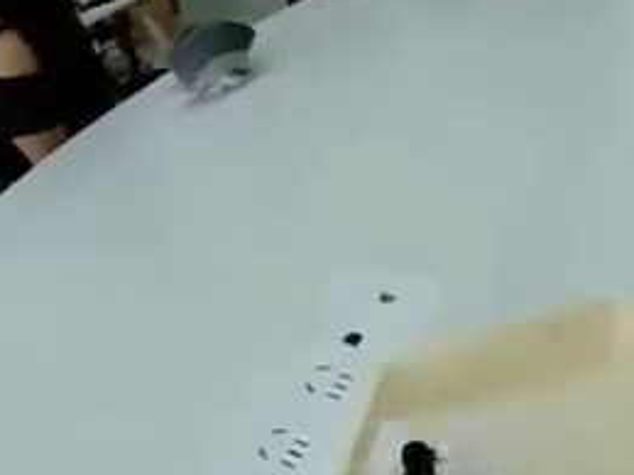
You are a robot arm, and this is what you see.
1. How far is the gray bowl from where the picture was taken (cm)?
I'd say 57.2 centimeters.
